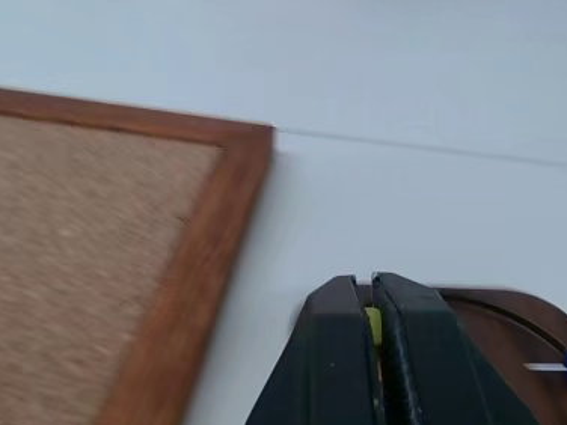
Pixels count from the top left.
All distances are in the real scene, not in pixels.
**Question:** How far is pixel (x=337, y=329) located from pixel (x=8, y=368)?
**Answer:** Just about 11.6 centimeters.

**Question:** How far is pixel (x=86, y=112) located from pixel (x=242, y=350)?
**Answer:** Just about 13.5 centimeters.

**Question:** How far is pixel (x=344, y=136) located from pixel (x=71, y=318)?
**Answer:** Just about 15.2 centimeters.

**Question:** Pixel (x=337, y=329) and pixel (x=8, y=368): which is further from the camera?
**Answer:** Pixel (x=8, y=368) is the more distant one.

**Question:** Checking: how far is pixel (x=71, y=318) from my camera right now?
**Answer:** 17.0 centimeters or so.

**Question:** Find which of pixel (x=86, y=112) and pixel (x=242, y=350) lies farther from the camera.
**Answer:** The farther one is pixel (x=86, y=112).

